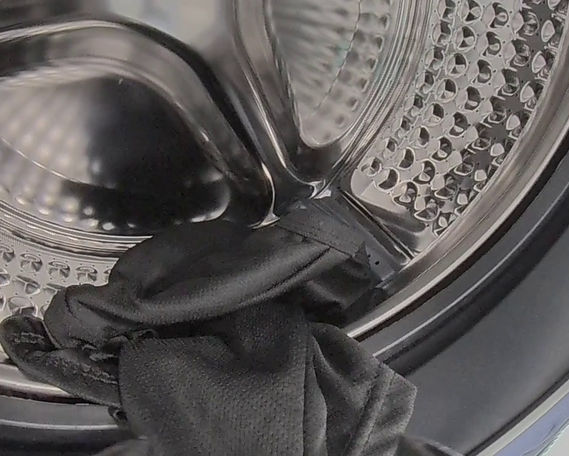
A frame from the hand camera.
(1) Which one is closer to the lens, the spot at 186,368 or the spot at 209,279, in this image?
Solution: spot at 186,368
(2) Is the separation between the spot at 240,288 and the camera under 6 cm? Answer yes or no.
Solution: No
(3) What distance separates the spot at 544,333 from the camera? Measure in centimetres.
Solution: 11.6
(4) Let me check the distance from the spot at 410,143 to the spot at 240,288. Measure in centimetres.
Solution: 25.7
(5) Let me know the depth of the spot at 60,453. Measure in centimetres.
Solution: 7.3
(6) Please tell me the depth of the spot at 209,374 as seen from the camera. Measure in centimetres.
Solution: 10.7
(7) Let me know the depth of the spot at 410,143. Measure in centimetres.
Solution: 31.4
